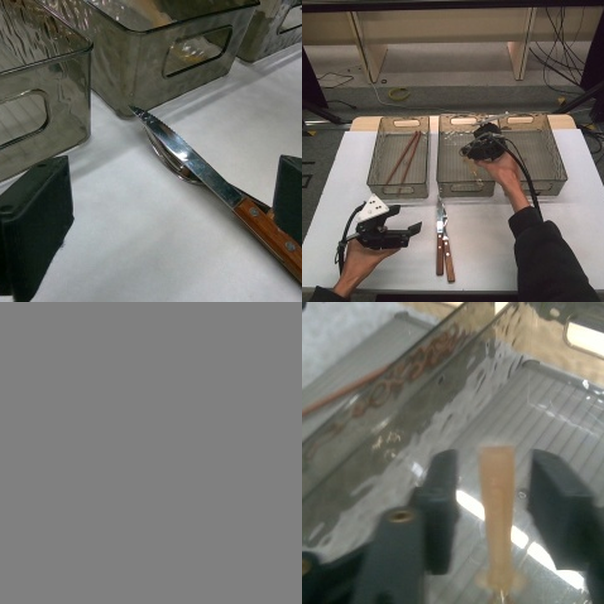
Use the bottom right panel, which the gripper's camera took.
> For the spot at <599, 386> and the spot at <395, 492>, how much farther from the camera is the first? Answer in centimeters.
3.2 cm.
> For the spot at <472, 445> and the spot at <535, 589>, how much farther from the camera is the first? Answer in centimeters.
6.2 cm.
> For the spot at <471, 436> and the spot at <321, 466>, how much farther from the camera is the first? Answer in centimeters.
6.2 cm.
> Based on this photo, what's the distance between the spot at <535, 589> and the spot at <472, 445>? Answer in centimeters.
11.8 cm.
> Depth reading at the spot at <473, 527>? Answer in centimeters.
19.6 cm.
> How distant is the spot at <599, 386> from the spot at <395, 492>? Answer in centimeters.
19.9 cm.
